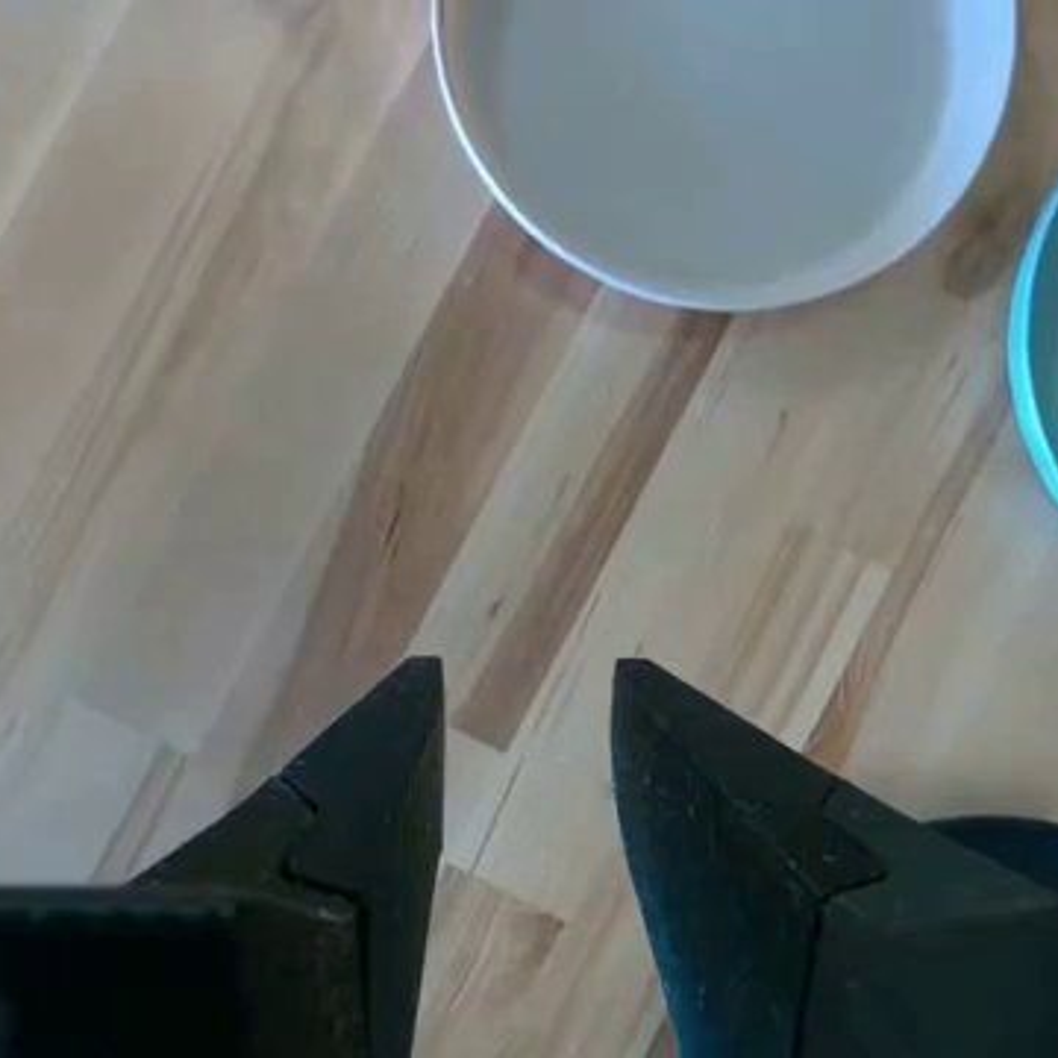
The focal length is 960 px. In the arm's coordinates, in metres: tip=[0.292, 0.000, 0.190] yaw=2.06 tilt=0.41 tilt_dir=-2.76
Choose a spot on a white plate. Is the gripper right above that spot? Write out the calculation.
White plate: pixel (730, 145)
Going straight down, the gripper lands at: (460, 631)
Gap right in the image: about 0.090 m
Gap up in the image: about 0.161 m
Image right, in the arm's axes = (cos(yaw), sin(yaw)) = (cos(2.06), sin(2.06)) = (-0.470, 0.883)
Image up, in the arm's axes = (-sin(yaw), cos(yaw)) = (-0.883, -0.470)
Move = gap right * image right + gap up * image up = 0.090 * (-0.470, 0.883) + 0.161 * (-0.883, -0.470) = (-0.184, 0.004) m
Target = tip + move = (0.292, 0.000) + (-0.184, 0.004) = (0.108, 0.004) m
Length of the move = sqrt((-0.184)^2 + 0.004^2) = 0.184 m
Lined up (within 0.02 m)? 0.184 >= 0.02, so no
